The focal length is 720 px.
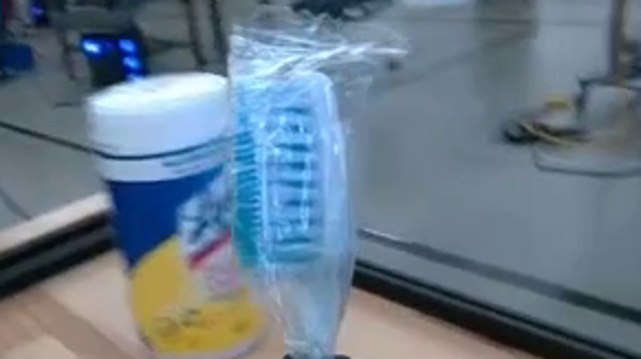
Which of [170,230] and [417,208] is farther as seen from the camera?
[417,208]

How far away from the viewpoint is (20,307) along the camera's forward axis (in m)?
0.676

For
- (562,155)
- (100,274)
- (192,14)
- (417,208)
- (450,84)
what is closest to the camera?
(100,274)

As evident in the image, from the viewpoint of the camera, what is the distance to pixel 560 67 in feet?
16.051

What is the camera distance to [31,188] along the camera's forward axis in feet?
11.969

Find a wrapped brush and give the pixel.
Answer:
(289, 194)

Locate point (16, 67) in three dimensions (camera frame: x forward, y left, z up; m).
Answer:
(5.900, 2.544, 0.940)

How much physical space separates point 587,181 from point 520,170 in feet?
0.993

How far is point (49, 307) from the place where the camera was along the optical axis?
671 millimetres

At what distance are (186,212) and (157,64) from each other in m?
5.425

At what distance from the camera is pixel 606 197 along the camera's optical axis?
3062mm

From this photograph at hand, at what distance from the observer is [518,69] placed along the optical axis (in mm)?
4989

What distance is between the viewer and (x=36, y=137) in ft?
15.099

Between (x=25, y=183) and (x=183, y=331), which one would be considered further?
(x=25, y=183)

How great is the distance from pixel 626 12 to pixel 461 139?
1374mm

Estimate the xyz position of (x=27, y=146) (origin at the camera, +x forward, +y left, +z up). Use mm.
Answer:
(4407, 1849, 211)

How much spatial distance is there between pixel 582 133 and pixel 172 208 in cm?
354.9

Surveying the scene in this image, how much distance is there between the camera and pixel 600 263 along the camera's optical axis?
8.388ft
